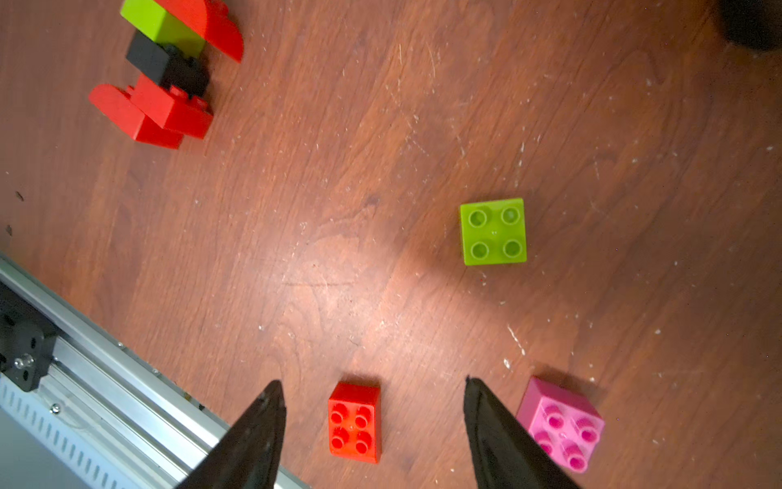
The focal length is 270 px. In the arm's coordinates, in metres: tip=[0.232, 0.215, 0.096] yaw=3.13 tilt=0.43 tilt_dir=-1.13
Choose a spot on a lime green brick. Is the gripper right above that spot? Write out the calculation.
Lime green brick: pixel (492, 231)
Going straight down, the gripper lands at: (405, 311)
Error right in the image ≈ 0.048 m
Error up in the image ≈ 0.052 m
Image right, in the arm's axes = (cos(yaw), sin(yaw)) = (cos(3.13), sin(3.13)) = (-1.000, 0.012)
Image up, in the arm's axes = (-sin(yaw), cos(yaw)) = (-0.012, -1.000)
Move = error right · image right + error up · image up = 0.048 · (-1.000, 0.012) + 0.052 · (-0.012, -1.000) = (-0.049, -0.051) m
Target = tip + move = (0.232, 0.215) + (-0.049, -0.051) = (0.183, 0.164) m
Distance to move = √((-0.049)² + (-0.051)²) = 0.071 m
Lined up (within 0.02 m)? 0.071 ≥ 0.02, so no
